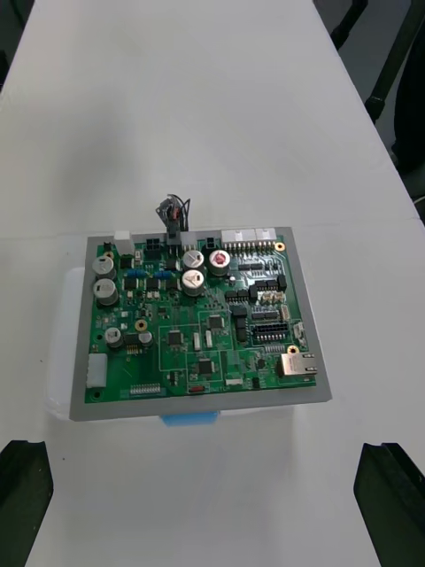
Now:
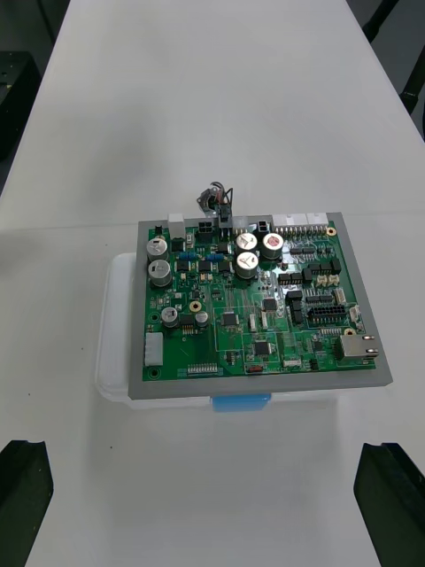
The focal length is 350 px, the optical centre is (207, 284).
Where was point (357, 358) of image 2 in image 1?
[297, 376]
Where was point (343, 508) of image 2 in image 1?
[296, 516]
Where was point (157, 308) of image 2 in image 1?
[102, 328]
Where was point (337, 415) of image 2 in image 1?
[293, 424]
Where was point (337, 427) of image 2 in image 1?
[293, 436]
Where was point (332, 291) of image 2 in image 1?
[277, 308]
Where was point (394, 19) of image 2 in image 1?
[369, 19]
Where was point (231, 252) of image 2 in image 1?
[179, 268]
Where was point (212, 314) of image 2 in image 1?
[158, 333]
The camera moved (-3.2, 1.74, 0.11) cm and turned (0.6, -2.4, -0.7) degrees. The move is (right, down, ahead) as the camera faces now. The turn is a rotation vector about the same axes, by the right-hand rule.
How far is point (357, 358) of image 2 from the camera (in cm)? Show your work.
Same point in image 1: (297, 376)
Lens distortion: small
With the camera's turn undone = (297, 376) rotated by (-0.6, 2.4, 0.7) degrees = (312, 382)
Disparity in x = 312 - 357 = -45 px
Pixels from centre = 312 - 207 = 105 px
Depth = (focal length × move right - pixels from centre × move ahead) / disparity = (350 × (-3.2) - 105 × 0.11) / (-45) = (-1120 - 11.55) / (-45) = -1131.55 / (-45) = 25.1 cm
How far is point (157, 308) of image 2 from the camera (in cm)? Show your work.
Same point in image 1: (102, 328)
Lens distortion: small
With the camera's turn undone = (102, 328) rotated by (-0.6, 2.4, 0.7) degrees = (117, 330)
Disparity in x = 117 - 157 = -40 px
Pixels from centre = 117 - 207 = -90 px
Depth = (focal length × move right - pixels from centre × move ahead) / disparity = (350 × (-3.2) - (-90) × 0.11) / (-40) = (-1120 - (-9.9)) / (-40) = -1110.1 / (-40) = 27.8 cm
